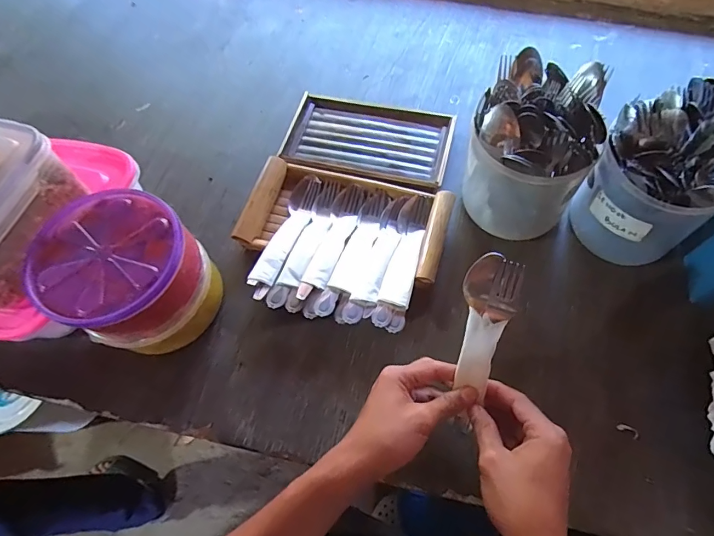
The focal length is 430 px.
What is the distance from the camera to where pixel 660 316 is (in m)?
0.455

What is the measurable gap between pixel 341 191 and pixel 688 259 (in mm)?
441

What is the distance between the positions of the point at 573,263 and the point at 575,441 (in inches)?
8.25

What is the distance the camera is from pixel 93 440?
1.488m

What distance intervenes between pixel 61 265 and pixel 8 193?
0.086m

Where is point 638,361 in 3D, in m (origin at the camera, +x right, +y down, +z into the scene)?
(0.312, 0.103, 0.438)

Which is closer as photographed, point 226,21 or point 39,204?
point 39,204

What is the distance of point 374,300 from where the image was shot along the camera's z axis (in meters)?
0.476

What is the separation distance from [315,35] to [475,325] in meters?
0.582

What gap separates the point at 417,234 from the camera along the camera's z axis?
0.520 m

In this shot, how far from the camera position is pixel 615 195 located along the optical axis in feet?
1.376

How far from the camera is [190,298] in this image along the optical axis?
47.2cm

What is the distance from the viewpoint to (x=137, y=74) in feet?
2.412

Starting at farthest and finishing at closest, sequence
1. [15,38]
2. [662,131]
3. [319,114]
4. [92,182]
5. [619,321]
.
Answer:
[15,38]
[319,114]
[92,182]
[619,321]
[662,131]

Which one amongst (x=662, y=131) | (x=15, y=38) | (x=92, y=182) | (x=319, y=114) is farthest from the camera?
(x=15, y=38)

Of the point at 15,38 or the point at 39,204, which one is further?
the point at 15,38

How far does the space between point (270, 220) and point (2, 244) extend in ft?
0.859

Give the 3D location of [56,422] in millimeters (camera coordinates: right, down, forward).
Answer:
(-871, 454, 1384)

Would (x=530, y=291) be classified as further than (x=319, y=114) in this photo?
No

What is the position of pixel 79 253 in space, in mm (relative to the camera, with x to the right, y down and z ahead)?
(-261, -14, 445)

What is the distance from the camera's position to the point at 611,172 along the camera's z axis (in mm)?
411

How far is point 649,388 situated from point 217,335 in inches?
19.04

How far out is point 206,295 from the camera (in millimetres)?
492
